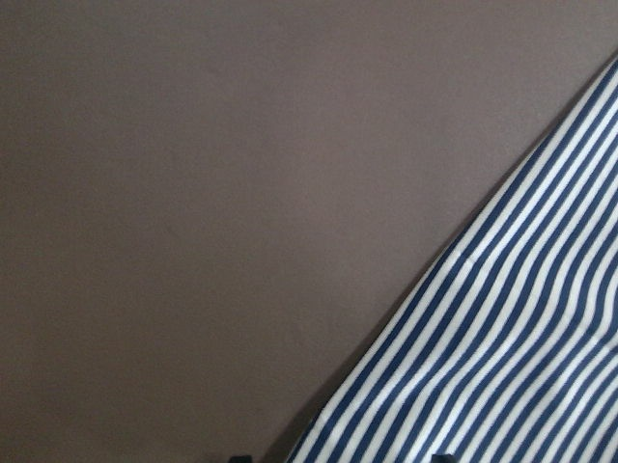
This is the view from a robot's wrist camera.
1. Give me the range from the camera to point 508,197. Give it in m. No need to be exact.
0.18
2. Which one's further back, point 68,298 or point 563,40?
point 563,40
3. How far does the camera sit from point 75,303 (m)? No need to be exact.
0.16
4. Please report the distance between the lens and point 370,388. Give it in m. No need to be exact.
0.16
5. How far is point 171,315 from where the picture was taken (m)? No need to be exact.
0.16
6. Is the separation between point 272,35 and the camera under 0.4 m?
yes
